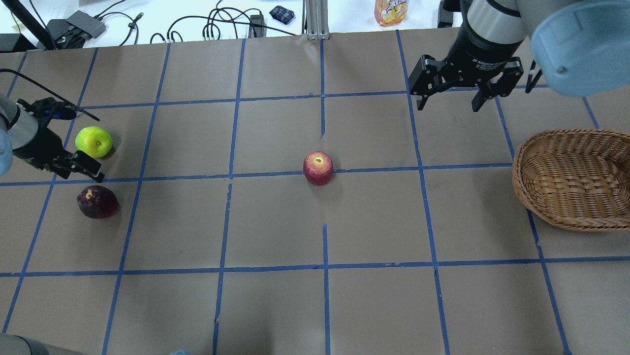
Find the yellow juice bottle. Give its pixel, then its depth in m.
(387, 13), 1.136 m
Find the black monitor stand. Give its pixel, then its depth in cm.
(9, 43), 117.6 cm
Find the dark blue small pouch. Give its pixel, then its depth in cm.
(283, 15), 120.3 cm
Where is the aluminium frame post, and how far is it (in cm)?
(315, 23), 100.8 cm
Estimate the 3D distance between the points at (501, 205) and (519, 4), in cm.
62.0
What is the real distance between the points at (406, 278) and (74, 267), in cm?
77.4
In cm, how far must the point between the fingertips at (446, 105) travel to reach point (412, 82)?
10.2
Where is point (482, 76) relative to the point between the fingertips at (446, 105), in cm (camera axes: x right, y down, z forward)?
0.1, -1.1, -12.4
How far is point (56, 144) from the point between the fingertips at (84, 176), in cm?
13.2
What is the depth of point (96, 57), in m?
1.09
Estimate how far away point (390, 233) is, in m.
0.81
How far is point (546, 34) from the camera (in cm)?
27.5
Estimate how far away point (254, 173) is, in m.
0.90
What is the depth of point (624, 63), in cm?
25.7
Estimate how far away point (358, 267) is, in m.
0.78
